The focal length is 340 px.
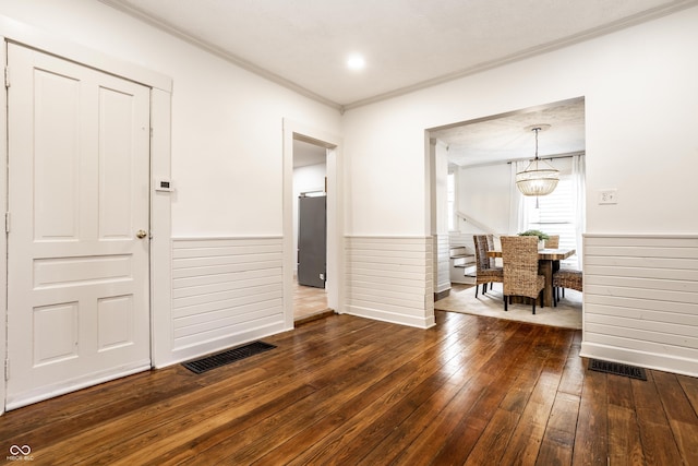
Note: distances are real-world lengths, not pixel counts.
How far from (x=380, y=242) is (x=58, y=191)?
9.55ft

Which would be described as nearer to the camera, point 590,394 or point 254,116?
point 590,394

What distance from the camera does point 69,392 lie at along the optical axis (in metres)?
2.17

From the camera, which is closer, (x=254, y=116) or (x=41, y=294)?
(x=41, y=294)

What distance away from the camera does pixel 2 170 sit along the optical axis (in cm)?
195

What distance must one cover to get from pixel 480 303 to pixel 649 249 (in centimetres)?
239

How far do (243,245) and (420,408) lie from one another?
2043 millimetres

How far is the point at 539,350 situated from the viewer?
2955 mm

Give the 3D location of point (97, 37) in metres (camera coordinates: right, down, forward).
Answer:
(-1.69, -1.32, 2.31)

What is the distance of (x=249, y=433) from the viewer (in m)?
1.75

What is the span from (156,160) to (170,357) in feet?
4.95

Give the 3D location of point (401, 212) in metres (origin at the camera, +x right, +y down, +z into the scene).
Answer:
(0.60, -0.23, 3.88)

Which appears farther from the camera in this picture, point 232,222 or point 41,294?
point 232,222

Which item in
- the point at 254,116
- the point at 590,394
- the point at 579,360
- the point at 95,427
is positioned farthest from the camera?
the point at 254,116

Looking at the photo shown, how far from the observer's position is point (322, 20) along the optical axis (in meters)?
2.61

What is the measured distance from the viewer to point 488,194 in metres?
7.49

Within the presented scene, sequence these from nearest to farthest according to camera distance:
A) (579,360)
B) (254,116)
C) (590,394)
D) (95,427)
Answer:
(95,427)
(590,394)
(579,360)
(254,116)

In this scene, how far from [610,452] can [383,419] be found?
1.06 metres

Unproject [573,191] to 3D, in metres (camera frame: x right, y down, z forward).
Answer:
(4.27, -0.79, 6.54)

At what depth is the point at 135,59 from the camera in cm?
250

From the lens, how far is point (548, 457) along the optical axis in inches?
61.1

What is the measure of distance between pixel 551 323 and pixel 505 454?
8.85ft

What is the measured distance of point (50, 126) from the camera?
2.12m
